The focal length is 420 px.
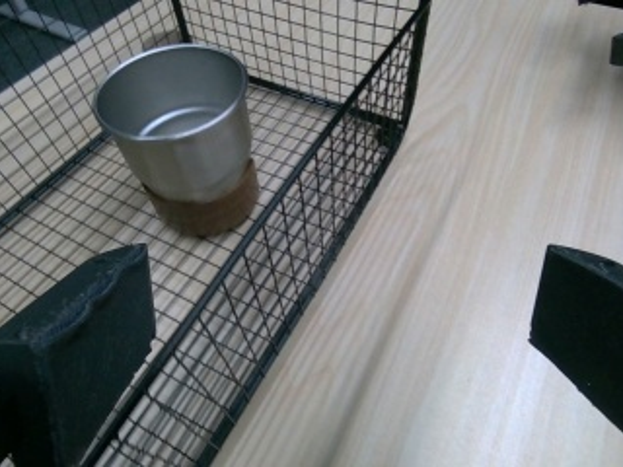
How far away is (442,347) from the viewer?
0.229 meters

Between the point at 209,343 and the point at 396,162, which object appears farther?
the point at 396,162

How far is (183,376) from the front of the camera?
221 mm

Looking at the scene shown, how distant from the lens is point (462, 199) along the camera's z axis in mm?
289

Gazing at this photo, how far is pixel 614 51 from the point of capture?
0.292 m

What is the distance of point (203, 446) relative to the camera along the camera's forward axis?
0.198 meters

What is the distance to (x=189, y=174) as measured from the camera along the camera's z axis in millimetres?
214

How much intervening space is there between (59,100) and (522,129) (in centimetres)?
38.6

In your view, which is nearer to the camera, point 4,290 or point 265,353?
point 265,353

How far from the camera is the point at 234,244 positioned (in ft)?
0.882

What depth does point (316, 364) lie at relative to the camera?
225 millimetres

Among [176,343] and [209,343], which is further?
[209,343]

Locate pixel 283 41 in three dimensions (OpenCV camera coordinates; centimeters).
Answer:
(-2.8, -18.7, 41.0)

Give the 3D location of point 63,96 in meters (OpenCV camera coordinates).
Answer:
(-0.218, -0.120, 0.365)

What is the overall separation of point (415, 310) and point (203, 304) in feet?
0.479

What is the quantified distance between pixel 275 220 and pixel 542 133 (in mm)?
215

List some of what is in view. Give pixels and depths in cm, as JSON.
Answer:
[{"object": "cup", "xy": [176, 121], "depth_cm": 26.8}]

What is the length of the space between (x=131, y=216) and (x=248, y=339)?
12.2 centimetres
